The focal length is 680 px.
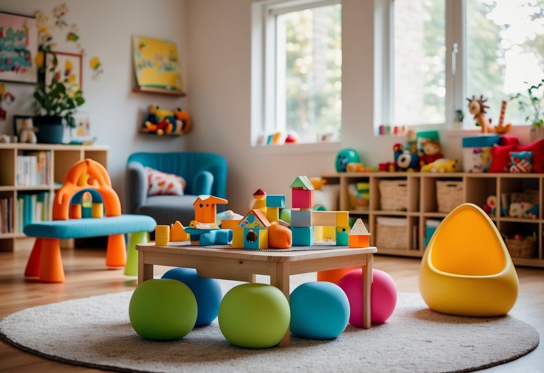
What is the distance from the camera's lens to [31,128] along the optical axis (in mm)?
5226

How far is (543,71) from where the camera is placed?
4666mm

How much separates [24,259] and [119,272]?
915mm

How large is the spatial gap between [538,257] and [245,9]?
338 cm

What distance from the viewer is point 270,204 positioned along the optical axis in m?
2.58

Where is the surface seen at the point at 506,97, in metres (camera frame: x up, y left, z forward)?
(0.64, -1.68, 4.87)

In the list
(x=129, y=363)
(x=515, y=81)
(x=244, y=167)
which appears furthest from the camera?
(x=244, y=167)

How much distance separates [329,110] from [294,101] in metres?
0.44

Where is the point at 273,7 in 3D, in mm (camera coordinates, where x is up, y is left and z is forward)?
(1639, -16, 6187)

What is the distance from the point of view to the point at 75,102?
5605 millimetres

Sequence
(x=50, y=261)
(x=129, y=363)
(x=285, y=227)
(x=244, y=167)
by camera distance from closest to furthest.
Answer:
1. (x=129, y=363)
2. (x=285, y=227)
3. (x=50, y=261)
4. (x=244, y=167)

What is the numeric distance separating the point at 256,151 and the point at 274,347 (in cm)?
395

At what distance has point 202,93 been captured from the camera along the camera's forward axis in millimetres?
6544

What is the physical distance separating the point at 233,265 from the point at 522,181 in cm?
299

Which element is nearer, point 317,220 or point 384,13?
point 317,220

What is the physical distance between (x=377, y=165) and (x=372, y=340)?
305 cm

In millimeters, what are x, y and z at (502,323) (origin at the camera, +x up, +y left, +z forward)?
(-546, -915, 2705)

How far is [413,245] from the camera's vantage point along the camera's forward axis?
4.97 m

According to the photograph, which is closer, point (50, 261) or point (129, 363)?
point (129, 363)

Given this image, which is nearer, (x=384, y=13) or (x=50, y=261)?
(x=50, y=261)

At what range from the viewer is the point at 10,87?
5.31 m

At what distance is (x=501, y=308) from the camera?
281 cm

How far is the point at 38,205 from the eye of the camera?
5.22m
